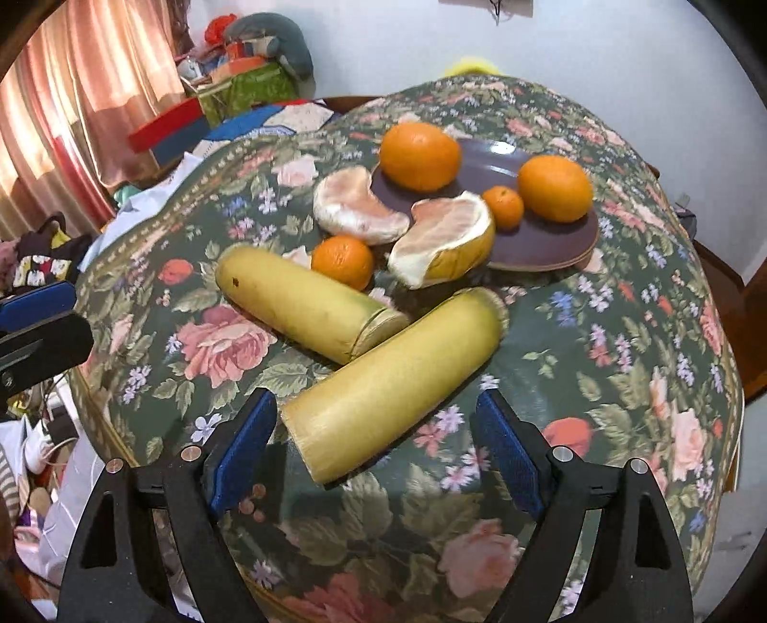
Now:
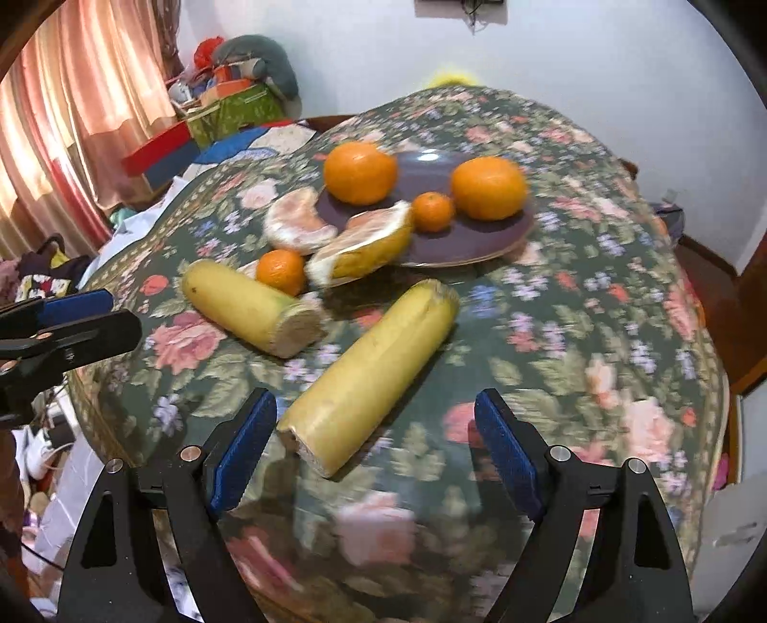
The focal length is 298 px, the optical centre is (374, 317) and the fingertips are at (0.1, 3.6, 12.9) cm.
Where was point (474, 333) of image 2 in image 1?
[559, 344]
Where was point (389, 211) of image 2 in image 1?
[462, 202]
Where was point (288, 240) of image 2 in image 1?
[352, 227]
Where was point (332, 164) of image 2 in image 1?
[391, 143]
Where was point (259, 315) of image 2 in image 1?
[333, 319]
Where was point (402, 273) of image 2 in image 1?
[480, 274]
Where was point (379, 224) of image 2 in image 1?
[464, 218]
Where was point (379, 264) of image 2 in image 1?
[473, 265]
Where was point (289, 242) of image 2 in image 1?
[353, 228]
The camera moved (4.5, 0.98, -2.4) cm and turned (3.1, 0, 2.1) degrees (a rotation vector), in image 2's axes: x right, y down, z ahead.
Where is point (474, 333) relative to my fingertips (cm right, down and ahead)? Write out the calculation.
Same point in image 1: (559, 344)
Lens distortion: too large to triangulate
Depth by eye ≈ 16.4 cm
Right of the camera ≈ 5.7 cm
Down from the camera ≈ 0.9 cm
From the fingertips = (right, down, depth) - fingertips = (5.7, 0.9, 16.4) - (0.1, 3.6, 12.9) = (5.6, -2.7, 3.5) cm
Between the fingers? no
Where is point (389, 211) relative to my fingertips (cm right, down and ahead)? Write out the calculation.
Same point in image 1: (462, 202)
Lens distortion: too large to triangulate
Depth by eye ≈ 19.9 cm
Right of the camera ≈ 1.0 cm
Down from the camera ≈ -7.5 cm
From the fingertips = (right, down, depth) - fingertips = (1.0, -7.5, 19.9) - (0.1, 3.6, 12.9) = (0.9, -11.1, 7.0) cm
Between the fingers? no
